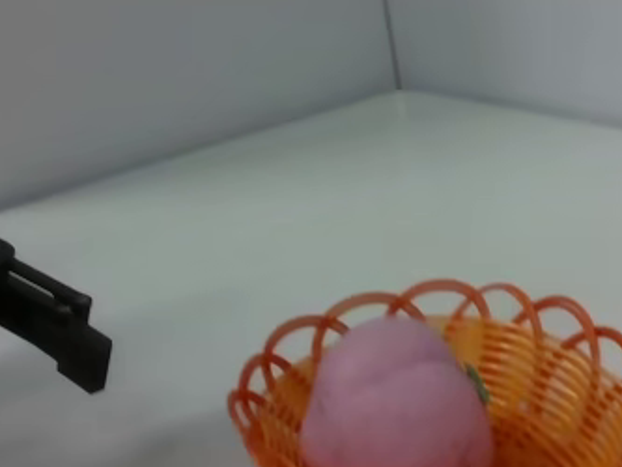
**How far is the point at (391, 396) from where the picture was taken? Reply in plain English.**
The camera sees the point at (391, 396) at a depth of 34.5 centimetres.

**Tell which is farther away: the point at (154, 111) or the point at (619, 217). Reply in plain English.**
Of the point at (154, 111) and the point at (619, 217), the more distant from the viewpoint is the point at (154, 111).

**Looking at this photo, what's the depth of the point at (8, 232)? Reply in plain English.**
The point at (8, 232) appears at a camera distance of 79.9 centimetres.

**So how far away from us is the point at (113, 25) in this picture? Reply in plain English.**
The estimated depth of the point at (113, 25) from the camera is 86.6 centimetres.

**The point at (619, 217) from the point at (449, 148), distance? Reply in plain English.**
A straight line from the point at (619, 217) to the point at (449, 148) would be 20.7 centimetres long.

